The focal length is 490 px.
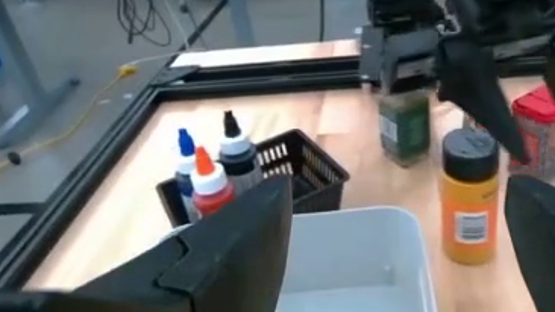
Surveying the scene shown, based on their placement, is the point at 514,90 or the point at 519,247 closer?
the point at 519,247

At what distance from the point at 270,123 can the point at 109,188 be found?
0.21m

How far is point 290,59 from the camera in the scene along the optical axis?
78.0 centimetres

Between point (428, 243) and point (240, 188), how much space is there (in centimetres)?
18.1

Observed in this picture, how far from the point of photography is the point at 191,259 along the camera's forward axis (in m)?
0.07

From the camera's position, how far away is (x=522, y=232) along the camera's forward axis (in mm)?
93

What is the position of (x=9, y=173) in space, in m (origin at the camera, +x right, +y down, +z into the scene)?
(-1.155, 0.068, 2.369)

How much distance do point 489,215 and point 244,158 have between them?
22.1cm

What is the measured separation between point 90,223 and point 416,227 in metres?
0.36

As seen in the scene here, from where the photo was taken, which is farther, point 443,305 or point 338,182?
point 338,182

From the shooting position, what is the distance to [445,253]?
41.8 cm

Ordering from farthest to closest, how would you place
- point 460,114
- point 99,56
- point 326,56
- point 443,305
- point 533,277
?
point 99,56 → point 326,56 → point 460,114 → point 443,305 → point 533,277

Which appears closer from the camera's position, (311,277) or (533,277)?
(533,277)

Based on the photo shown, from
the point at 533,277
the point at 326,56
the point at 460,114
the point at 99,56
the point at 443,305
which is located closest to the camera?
the point at 533,277

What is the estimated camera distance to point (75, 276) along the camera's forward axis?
0.49 meters

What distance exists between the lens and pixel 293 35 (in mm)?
3118

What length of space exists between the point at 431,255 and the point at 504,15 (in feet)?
0.72

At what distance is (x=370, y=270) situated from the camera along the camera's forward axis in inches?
15.66

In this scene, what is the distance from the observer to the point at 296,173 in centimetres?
54.3

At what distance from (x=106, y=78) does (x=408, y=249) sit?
3.00 metres

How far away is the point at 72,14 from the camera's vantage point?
13.980 ft

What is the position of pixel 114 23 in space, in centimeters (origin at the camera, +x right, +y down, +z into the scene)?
(-123.2, -102.7, 393.2)

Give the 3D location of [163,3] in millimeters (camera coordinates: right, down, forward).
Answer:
(-869, -1182, 3888)
